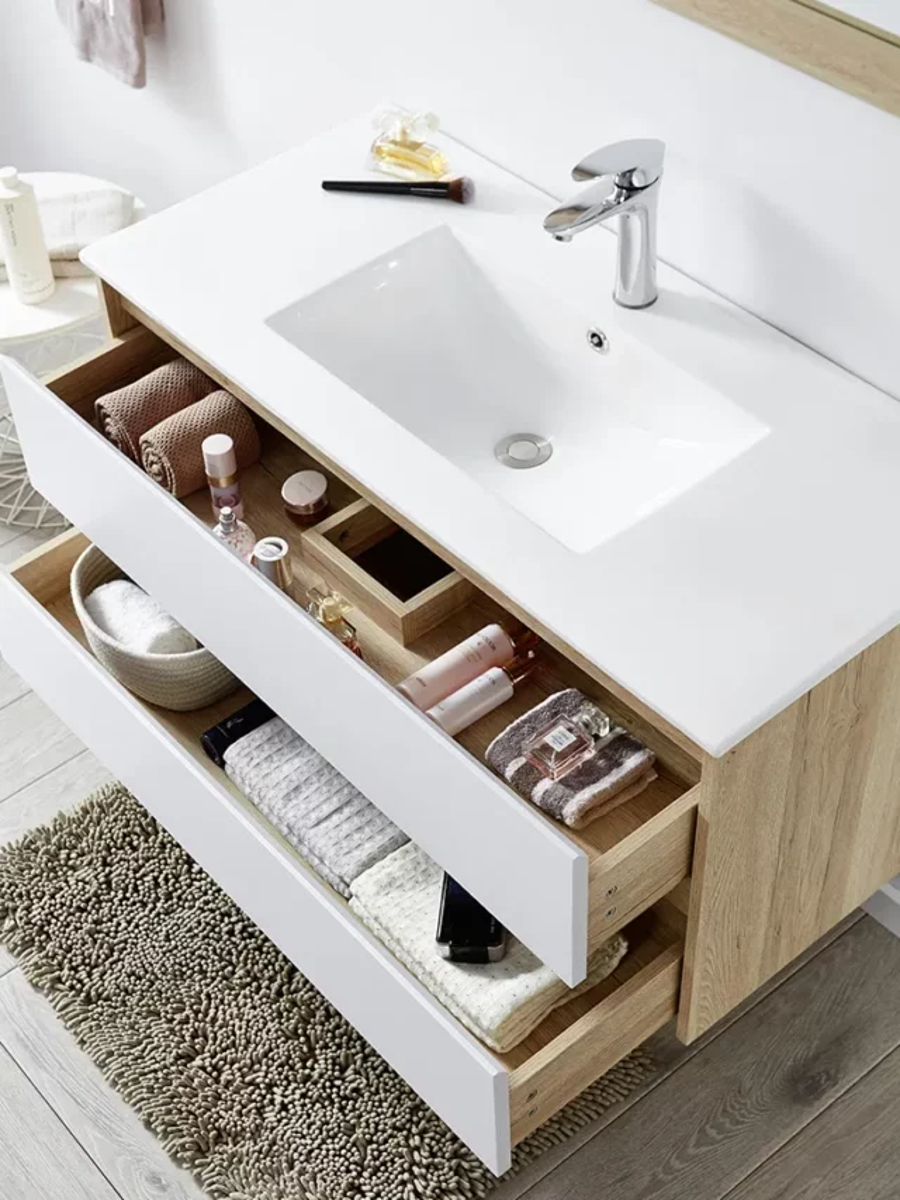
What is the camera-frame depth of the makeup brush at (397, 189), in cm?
180.9
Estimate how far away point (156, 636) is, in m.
1.784
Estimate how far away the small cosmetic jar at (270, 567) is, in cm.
161.0
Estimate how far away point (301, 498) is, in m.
1.715
